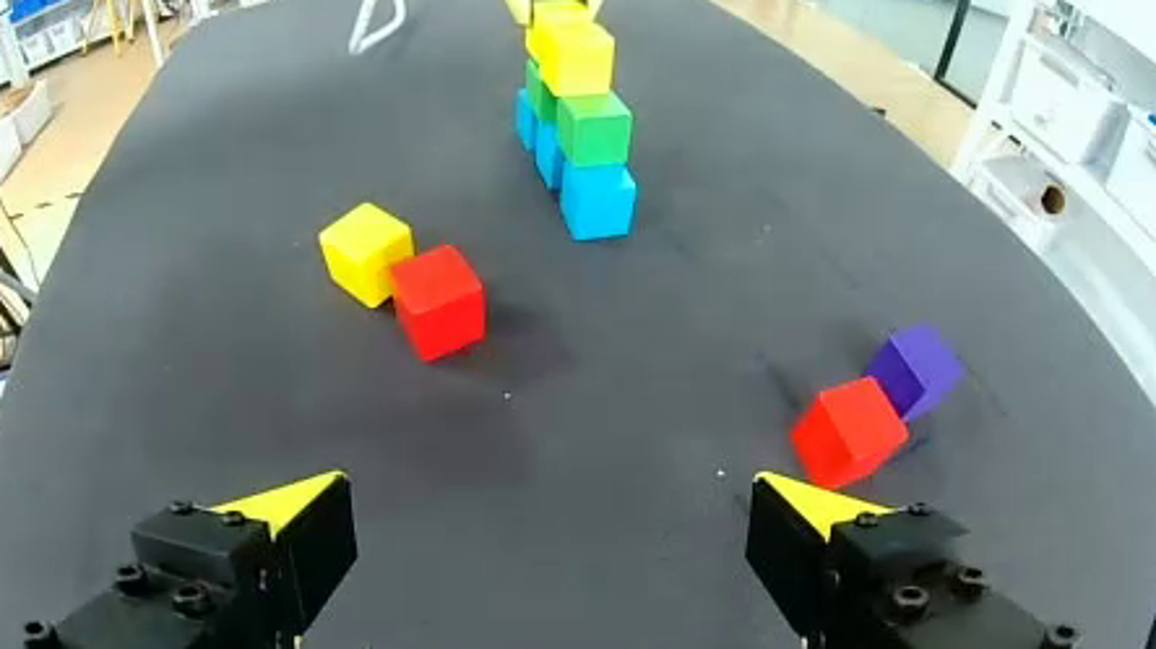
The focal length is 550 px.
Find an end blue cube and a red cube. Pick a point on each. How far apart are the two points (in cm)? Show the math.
End blue cube: pixel (597, 196), depth ≈ 26.5 cm
Red cube: pixel (436, 288), depth ≈ 20.7 cm
Gap across the image ≈ 7.8 cm
Depth gap = 26.5 − 20.7 = 5.8 cm
Total distance = √(gap across the image² + depth gap²) = √(7.8² + 5.8²) = 9.7 cm
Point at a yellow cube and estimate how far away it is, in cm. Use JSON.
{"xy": [568, 48], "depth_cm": 24.8}
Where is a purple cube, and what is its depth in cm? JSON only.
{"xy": [915, 366], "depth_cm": 19.6}
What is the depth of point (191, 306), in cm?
22.5
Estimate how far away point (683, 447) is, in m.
0.20
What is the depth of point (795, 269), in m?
0.27
